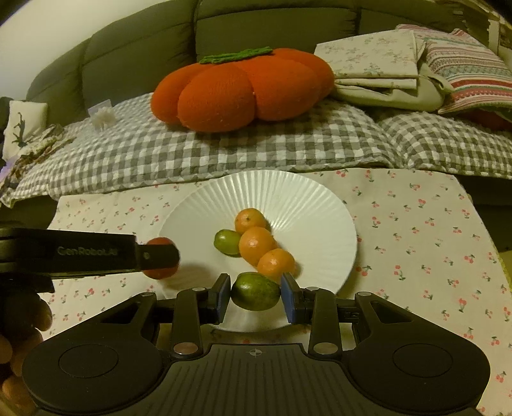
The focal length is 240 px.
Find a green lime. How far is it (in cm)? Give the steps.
Location: (226, 240)
Endpoints: (226, 254), (227, 229)
Apparent size = √((227 − 226)² + (254 − 229)²) = 25 px
Actual size ≈ 2.7 cm
Depth = focal length × actual size / apparent size = 240 × 2.7 / 25 = 25.9 cm
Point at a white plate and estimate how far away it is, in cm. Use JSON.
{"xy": [312, 224], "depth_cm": 26.3}
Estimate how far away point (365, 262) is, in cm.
23.9
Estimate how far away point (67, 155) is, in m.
0.443
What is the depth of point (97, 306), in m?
0.240
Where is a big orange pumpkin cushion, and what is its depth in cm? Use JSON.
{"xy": [276, 85], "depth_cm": 31.5}
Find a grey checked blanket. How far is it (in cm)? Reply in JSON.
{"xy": [137, 152], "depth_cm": 39.1}
